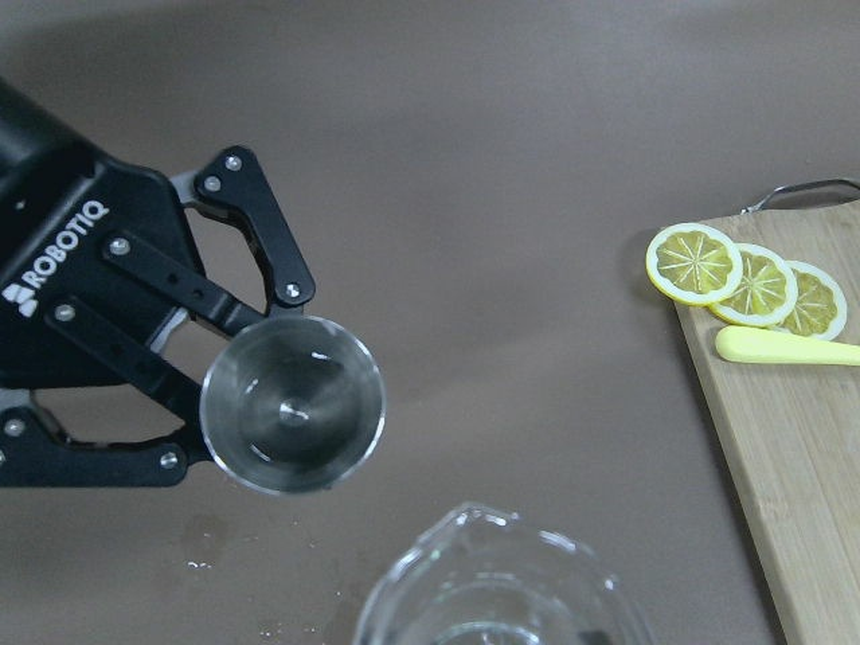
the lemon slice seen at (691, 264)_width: 2.3 in
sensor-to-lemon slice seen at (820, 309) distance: 15.4 in
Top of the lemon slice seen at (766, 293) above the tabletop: 1.1 in
